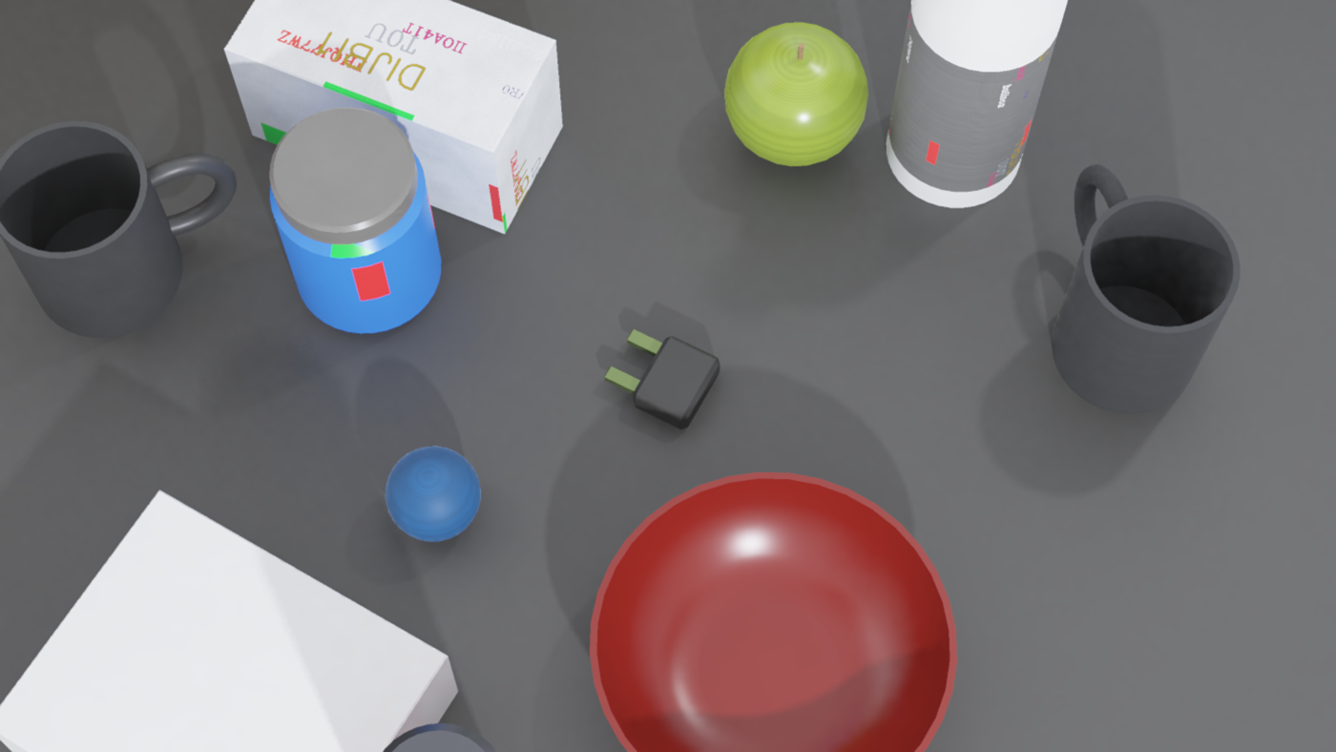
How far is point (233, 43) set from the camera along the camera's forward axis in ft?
3.289

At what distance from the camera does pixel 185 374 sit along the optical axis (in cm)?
101.5

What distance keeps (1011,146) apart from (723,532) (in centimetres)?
23.1

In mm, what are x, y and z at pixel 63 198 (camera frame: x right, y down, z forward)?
(-289, -85, 1028)

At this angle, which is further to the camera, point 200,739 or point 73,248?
point 73,248

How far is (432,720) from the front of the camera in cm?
93.3

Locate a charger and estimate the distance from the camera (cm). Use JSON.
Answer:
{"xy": [669, 379], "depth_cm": 99.8}

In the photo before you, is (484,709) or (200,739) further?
(484,709)

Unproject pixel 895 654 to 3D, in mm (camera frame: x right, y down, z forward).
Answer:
(100, 122, 944)

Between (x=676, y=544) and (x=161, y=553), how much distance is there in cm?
22.3

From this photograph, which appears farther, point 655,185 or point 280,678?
point 655,185

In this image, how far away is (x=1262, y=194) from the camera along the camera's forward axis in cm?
105.9

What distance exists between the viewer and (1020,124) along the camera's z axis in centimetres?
100.1

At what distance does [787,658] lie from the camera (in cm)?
95.2

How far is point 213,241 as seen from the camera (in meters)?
1.046

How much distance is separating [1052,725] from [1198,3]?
0.396 metres

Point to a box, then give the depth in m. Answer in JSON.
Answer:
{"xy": [415, 78], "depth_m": 0.994}

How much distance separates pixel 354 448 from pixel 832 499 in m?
0.225

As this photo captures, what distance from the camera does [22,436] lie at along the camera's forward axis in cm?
100.2
